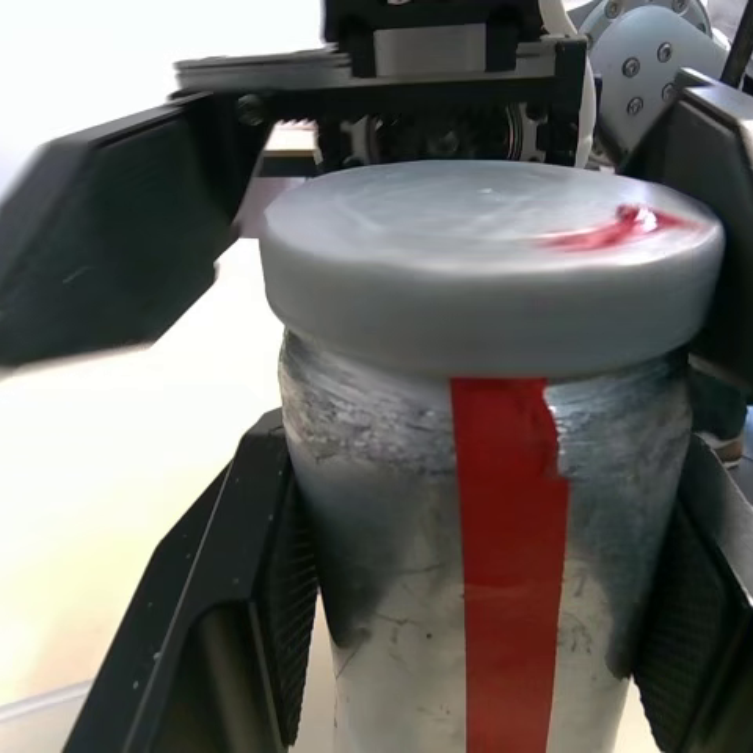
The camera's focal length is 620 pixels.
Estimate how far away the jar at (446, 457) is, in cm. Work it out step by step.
True size: about 4.2 cm
Edge pixels: (292, 457), (683, 457)
Size in pixels = 683 - 292 = 391 px
Distance = focal length * true size / size in pixels = 620 * 4.2 / 391 = 6.7 cm
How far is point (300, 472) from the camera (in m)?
0.070
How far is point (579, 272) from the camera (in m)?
0.053
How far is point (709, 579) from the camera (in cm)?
6.1
